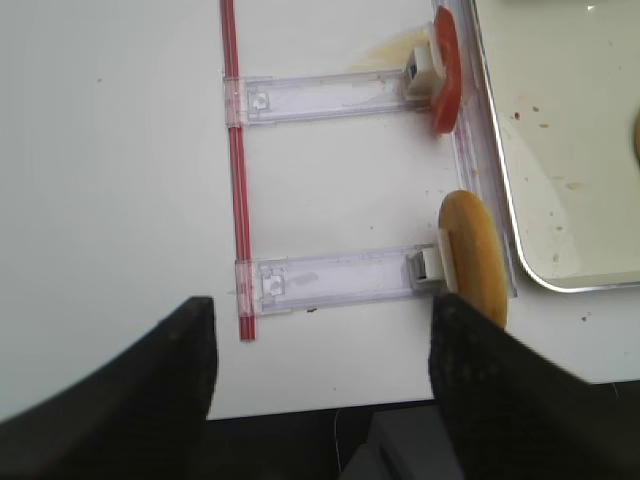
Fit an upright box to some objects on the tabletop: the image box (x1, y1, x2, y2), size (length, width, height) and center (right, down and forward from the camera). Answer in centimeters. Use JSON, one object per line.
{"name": "red strip", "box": [432, 6, 462, 134], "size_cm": [8.4, 1.5, 5.4], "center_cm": [8.3, -11.2, 33.8]}

